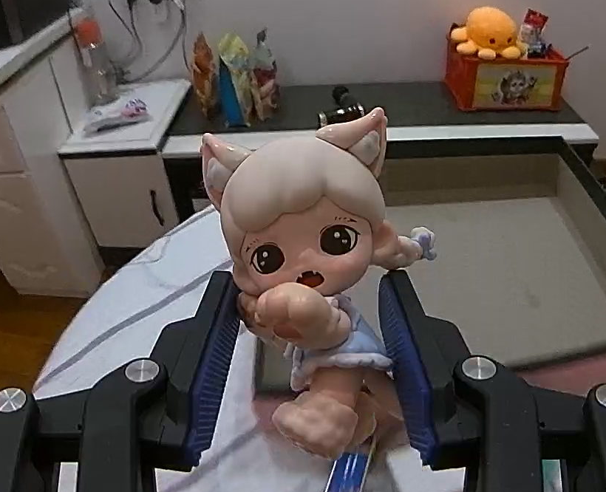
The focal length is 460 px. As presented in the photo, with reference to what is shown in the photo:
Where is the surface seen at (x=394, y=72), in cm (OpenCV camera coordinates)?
(28.3, -52.5, 130.7)

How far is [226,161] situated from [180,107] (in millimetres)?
1237

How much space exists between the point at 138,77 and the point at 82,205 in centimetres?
44.7

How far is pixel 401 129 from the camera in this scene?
3.634 feet

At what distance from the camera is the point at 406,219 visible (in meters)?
0.398

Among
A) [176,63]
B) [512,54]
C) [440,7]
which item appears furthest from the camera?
[176,63]

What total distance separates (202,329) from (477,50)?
119.1 centimetres

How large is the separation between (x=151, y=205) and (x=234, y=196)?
1.161 m

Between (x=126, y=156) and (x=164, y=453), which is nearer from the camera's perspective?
(x=164, y=453)

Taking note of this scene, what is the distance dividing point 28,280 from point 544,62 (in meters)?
1.634

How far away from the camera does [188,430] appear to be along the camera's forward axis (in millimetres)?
71

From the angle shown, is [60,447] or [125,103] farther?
[125,103]

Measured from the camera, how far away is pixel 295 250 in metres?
0.103

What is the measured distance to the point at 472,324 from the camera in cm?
31.2

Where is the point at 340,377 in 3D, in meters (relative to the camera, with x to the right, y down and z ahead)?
(0.008, 0.029, 0.096)

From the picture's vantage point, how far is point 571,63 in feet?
4.114

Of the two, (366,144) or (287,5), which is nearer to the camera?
(366,144)

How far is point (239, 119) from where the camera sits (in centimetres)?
114.9

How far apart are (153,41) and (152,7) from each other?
111 mm

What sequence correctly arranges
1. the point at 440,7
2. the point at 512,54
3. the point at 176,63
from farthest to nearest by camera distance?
the point at 176,63
the point at 440,7
the point at 512,54

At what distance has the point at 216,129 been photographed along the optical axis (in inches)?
45.34

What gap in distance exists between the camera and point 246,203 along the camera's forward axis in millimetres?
102

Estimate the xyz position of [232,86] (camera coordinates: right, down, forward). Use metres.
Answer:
(-0.180, -0.399, 1.087)
